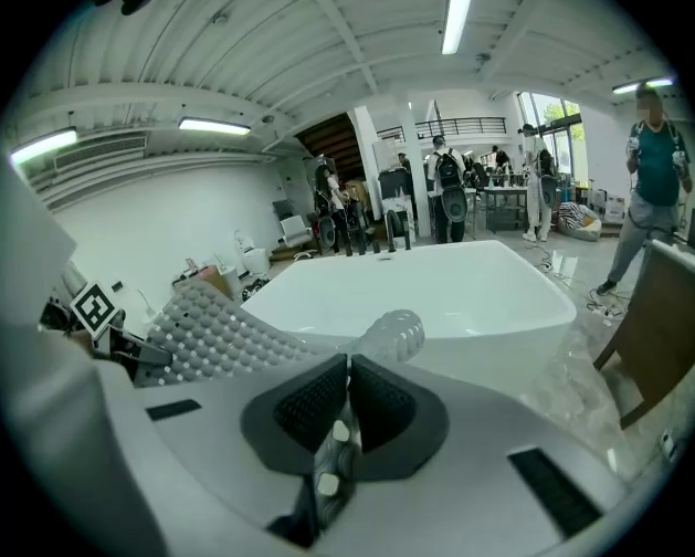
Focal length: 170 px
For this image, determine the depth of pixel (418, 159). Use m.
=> around 2.33 m
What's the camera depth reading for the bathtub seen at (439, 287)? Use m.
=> around 0.61 m
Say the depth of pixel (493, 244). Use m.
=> around 0.79 m
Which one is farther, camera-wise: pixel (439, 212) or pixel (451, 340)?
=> pixel (439, 212)
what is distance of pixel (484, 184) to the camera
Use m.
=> around 2.40 m
